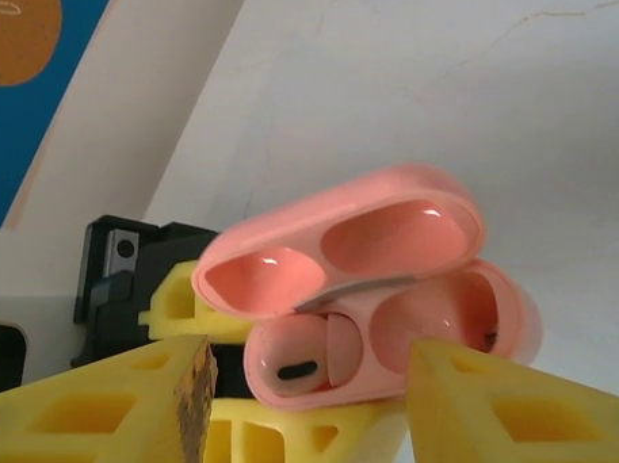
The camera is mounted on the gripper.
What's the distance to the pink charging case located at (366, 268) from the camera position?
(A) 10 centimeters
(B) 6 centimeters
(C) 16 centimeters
(A)
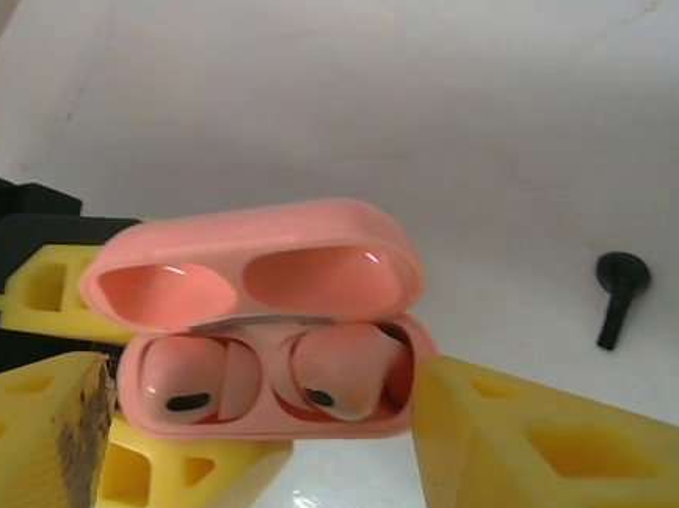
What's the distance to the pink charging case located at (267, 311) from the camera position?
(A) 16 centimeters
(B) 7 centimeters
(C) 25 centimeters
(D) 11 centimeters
(D)
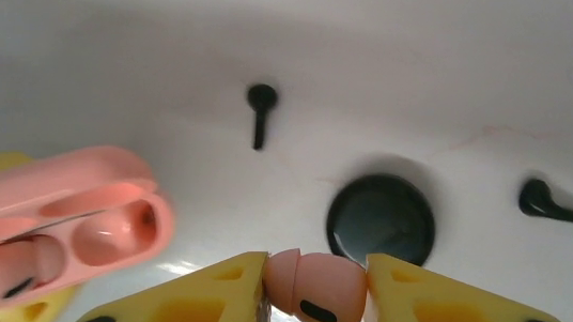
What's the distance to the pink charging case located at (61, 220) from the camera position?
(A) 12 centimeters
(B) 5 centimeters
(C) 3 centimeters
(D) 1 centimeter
(A)
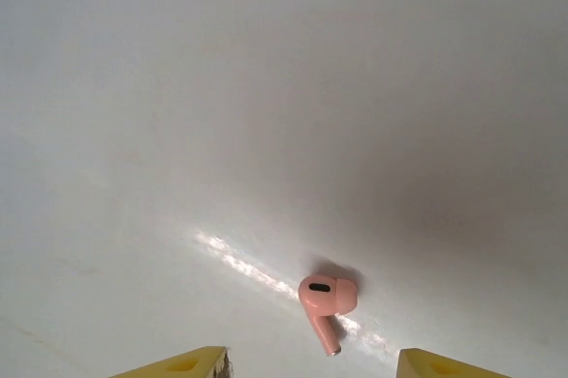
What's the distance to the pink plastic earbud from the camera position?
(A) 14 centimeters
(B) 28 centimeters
(A)
